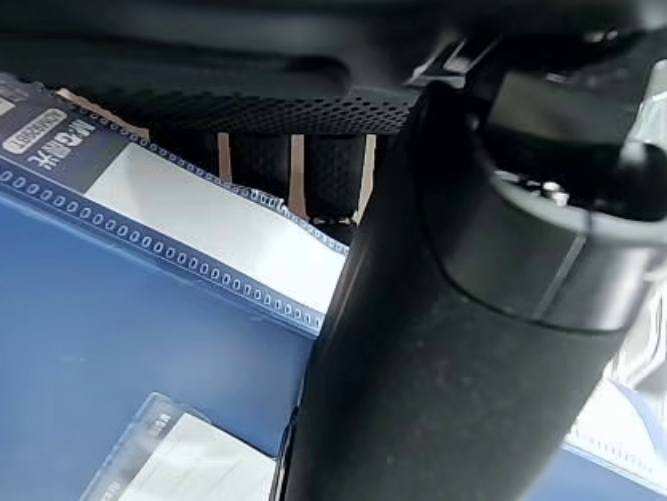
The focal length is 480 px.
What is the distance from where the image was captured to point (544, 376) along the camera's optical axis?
63 mm

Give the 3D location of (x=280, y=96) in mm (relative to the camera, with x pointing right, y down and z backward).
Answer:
(-7, -20, -61)

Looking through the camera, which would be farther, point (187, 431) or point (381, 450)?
point (187, 431)

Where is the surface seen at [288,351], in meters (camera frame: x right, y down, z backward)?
(-0.010, 0.021, -0.103)

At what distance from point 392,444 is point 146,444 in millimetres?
82

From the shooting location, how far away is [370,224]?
0.068 metres

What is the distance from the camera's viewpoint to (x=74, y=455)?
13.7 cm

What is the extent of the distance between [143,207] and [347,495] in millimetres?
69

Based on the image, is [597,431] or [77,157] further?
[597,431]

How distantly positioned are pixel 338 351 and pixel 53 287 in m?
0.067

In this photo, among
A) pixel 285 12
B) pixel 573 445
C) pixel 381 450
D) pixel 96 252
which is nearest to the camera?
pixel 285 12

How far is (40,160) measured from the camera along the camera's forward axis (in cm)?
9.9

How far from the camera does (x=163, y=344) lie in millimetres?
106

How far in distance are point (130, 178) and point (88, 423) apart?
6.8cm

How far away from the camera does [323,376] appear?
7.9cm

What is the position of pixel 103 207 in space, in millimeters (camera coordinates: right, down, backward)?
(-48, -9, -98)

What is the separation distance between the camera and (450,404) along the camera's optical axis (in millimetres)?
67

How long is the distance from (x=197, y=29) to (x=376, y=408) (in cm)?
5.4

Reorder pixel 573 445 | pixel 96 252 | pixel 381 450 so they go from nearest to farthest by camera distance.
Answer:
pixel 381 450 < pixel 96 252 < pixel 573 445

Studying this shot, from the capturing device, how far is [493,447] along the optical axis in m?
0.071

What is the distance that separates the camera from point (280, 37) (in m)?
0.050

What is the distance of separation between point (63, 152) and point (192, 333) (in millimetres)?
49

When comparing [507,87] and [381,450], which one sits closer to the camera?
[507,87]
